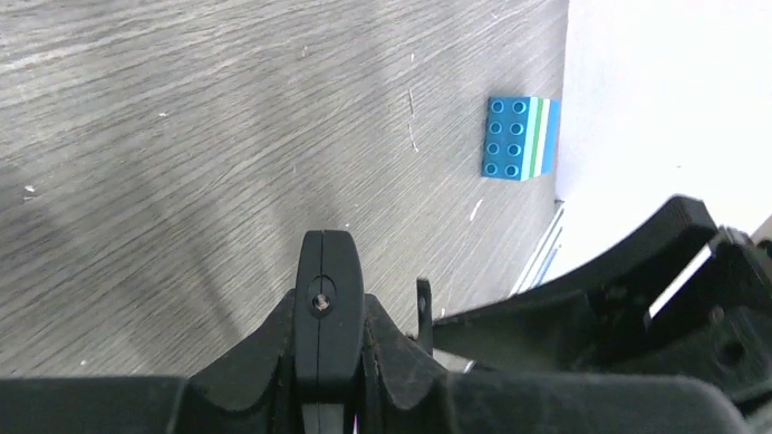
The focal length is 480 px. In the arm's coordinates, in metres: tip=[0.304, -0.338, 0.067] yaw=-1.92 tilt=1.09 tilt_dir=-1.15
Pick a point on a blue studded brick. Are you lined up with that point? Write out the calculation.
Blue studded brick: pixel (520, 137)
Going straight down, the gripper lands at: (216, 274)
Offset right in the image ≈ 0.274 m
Offset up in the image ≈ 0.050 m
Image right, in the arm's axes = (cos(yaw), sin(yaw)) = (cos(-1.92), sin(-1.92)) = (-0.342, -0.940)
Image up, in the arm's axes = (-sin(yaw), cos(yaw)) = (0.940, -0.342)
Move = offset right * image right + offset up * image up = 0.274 * (-0.342, -0.940) + 0.050 * (0.940, -0.342) = (-0.047, -0.275) m
New position = tip + move = (0.304, -0.338) + (-0.047, -0.275) = (0.257, -0.613) m
Distance to move = sqrt((-0.047)^2 + (-0.275)^2) = 0.279 m
Lined up (within 0.02 m)? 0.279 >= 0.02, so no
